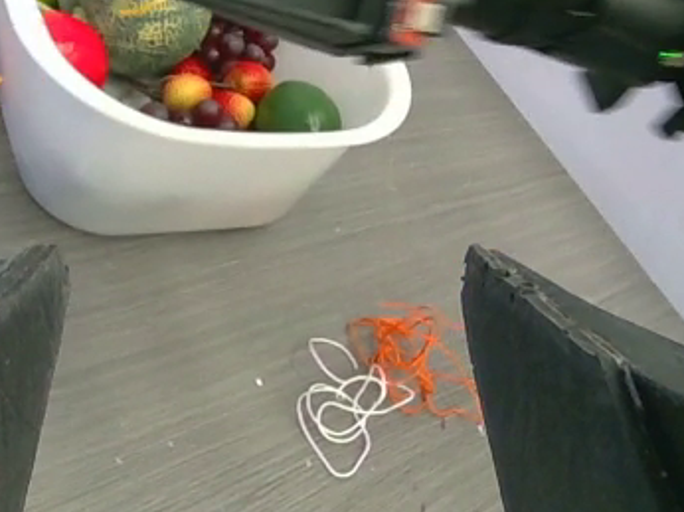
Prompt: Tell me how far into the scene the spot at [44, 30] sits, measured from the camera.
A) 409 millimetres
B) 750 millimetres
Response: A

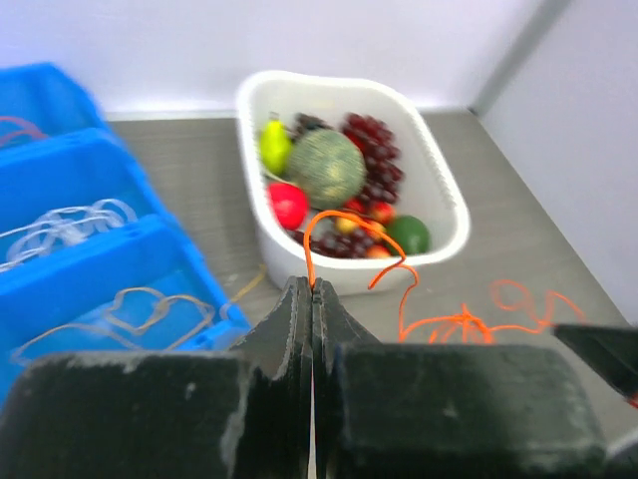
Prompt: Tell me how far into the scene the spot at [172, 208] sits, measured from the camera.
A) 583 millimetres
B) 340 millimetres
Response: A

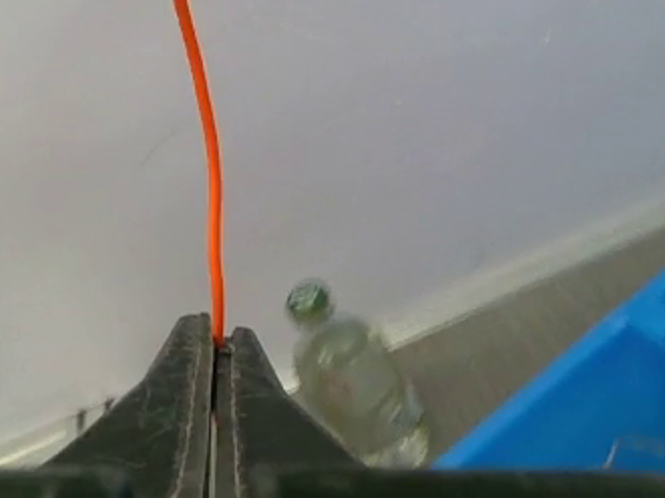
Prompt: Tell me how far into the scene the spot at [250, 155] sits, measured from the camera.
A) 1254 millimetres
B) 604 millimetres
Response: B

